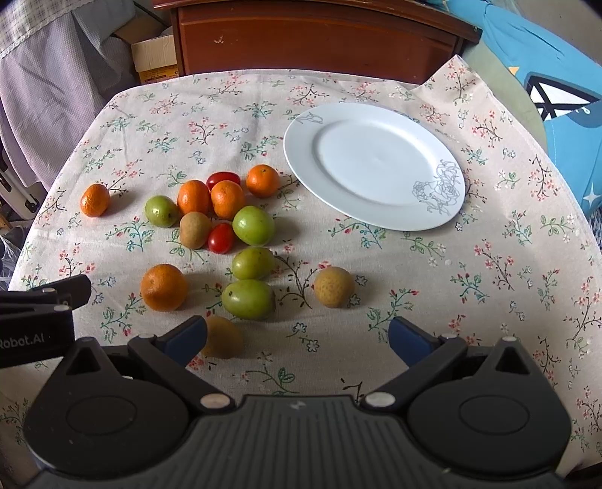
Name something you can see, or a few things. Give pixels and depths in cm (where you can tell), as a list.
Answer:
- brown fruit (222, 336): 16.7 cm
- empty white plate (338, 124): 31.3 cm
- floral tablecloth (489, 271): 22.6 cm
- green fruit (248, 299): 17.5 cm
- blue cushion (557, 75)

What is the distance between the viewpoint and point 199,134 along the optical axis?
0.978ft

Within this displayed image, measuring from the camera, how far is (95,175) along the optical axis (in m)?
0.257

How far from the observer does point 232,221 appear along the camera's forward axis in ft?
0.762

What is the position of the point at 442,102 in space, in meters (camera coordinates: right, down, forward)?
(0.239, -0.248, 0.368)

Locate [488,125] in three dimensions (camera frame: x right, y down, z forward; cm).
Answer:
(26.2, -17.4, 28.7)

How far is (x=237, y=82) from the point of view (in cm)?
36.3

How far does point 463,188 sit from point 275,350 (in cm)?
25.4

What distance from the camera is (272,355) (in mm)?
178

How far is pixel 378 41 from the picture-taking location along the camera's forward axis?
0.323 m

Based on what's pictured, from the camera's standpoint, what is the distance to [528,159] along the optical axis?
0.234 m

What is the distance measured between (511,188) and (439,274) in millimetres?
181

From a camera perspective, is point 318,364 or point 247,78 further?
point 247,78

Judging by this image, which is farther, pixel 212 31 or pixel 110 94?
pixel 110 94

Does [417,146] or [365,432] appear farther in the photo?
[417,146]

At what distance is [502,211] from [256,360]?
318mm

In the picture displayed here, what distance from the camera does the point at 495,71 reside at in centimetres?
26.1

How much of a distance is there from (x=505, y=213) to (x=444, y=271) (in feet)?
0.485
